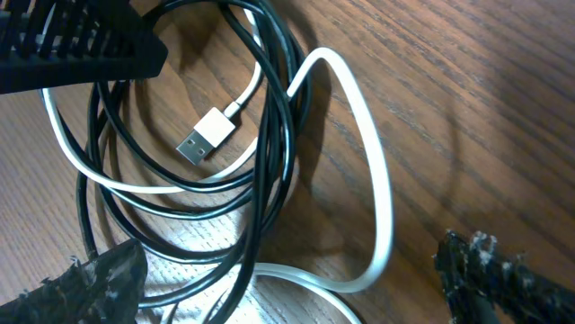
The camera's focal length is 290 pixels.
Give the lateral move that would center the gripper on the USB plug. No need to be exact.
Left by 3 cm.
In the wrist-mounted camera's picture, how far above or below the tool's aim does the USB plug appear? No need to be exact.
Up by 3 cm.
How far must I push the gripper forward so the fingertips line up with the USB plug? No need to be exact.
6 cm.
